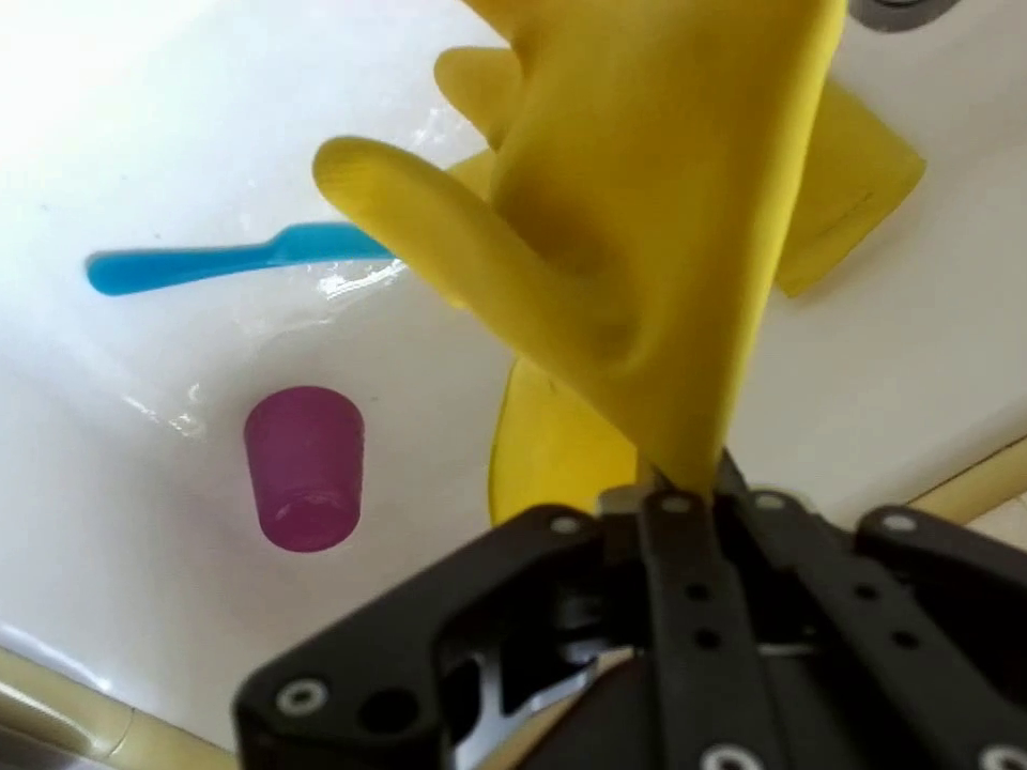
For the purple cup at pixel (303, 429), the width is 0.065 m.
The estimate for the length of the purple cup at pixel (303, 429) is 0.103 m.
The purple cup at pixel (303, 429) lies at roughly 0.472 m from the camera.
